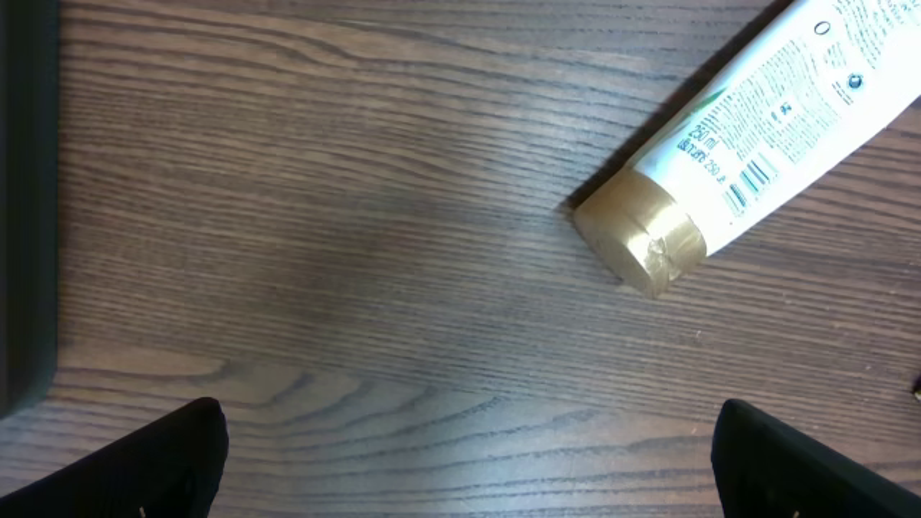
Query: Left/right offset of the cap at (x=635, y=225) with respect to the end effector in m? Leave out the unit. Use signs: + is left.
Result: -0.064
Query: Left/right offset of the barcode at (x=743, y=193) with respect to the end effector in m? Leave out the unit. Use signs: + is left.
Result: -0.103
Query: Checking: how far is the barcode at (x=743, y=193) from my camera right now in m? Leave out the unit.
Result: 0.169
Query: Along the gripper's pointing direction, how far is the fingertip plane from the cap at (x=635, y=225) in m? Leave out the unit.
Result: 0.090
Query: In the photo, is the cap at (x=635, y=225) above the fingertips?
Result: yes
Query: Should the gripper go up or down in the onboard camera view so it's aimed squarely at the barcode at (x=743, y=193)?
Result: up
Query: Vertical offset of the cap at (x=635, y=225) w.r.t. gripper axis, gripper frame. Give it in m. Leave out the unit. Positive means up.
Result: 0.008
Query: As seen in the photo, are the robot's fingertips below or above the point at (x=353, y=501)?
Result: above
